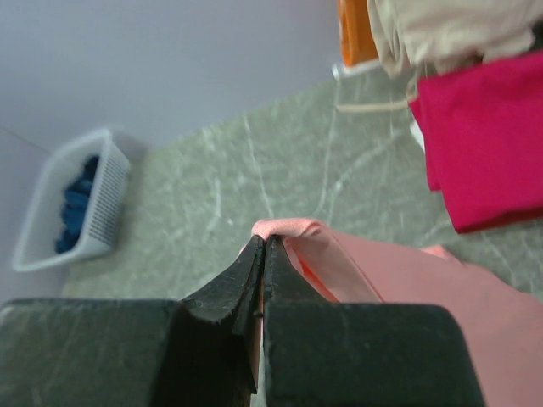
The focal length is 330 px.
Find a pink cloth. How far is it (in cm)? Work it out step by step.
Position in the image: (479, 114)
Opposite edges: (474, 67), (508, 222)
Apparent span = sqrt((508 - 474)^2 + (222 - 67)^2) = 159 px
Actual span ≈ 21.4 cm
Distance from the camera = focal length * actual span / apparent span = 330 * 21.4 / 159 = 44.4 cm
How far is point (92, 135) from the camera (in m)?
0.879
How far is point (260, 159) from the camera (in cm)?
72.4
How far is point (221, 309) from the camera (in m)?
0.071
